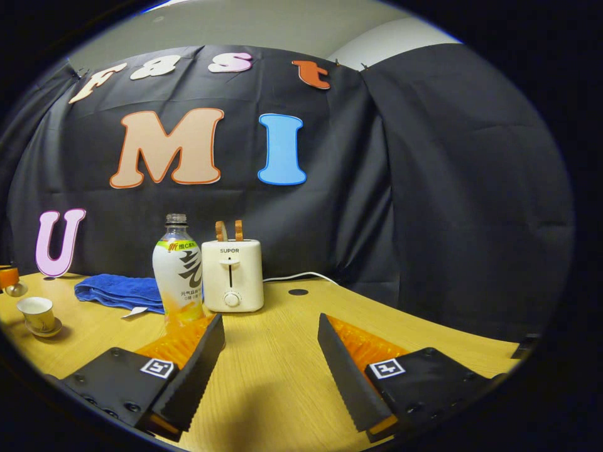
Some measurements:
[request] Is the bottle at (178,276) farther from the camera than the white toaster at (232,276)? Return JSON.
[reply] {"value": false}
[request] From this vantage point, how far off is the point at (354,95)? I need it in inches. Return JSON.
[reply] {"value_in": 28.4}
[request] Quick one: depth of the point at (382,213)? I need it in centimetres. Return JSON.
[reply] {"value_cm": 71.2}
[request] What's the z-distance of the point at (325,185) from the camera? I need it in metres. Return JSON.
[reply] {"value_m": 0.680}
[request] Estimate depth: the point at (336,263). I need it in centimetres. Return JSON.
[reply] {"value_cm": 71.1}
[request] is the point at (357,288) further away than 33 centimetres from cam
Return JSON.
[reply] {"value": true}
